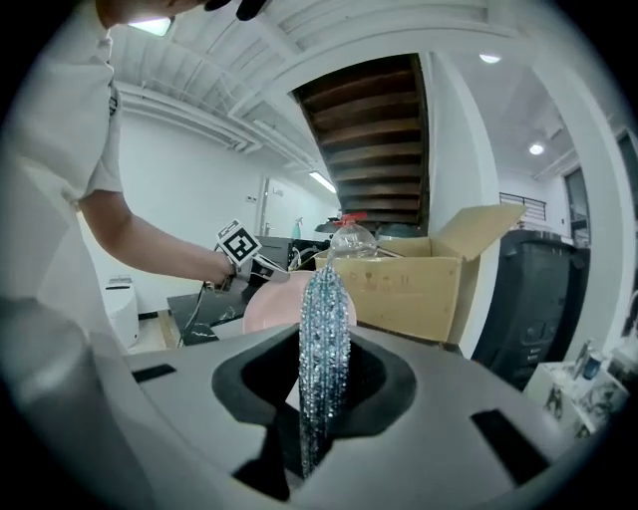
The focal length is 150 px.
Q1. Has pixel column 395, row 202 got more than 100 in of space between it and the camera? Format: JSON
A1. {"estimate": false}

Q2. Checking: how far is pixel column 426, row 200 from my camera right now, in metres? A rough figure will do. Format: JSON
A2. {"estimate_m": 1.85}

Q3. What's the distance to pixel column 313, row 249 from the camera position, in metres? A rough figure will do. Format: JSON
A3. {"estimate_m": 1.09}

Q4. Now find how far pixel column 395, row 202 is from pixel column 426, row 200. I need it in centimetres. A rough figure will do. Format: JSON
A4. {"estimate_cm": 46}

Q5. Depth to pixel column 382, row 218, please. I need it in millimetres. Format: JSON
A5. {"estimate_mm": 2335}

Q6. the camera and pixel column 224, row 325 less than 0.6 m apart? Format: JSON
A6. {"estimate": true}

